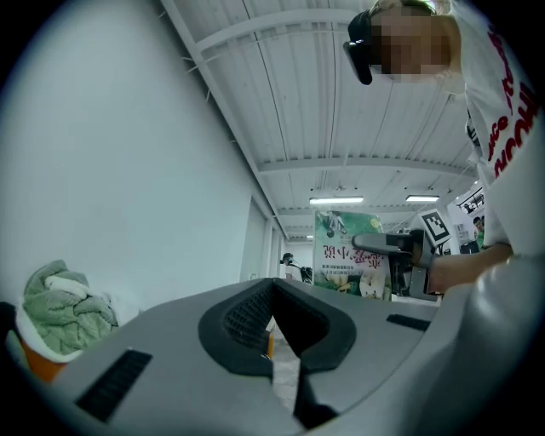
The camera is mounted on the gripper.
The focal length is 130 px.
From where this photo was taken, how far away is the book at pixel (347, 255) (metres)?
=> about 0.205 m
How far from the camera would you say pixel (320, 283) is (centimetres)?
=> about 19.5 cm
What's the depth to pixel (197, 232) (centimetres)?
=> about 115.0 cm
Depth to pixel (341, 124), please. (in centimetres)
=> about 152.1 cm
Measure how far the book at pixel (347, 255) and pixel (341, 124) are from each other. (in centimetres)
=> about 210.7 cm
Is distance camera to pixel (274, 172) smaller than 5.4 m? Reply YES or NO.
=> YES
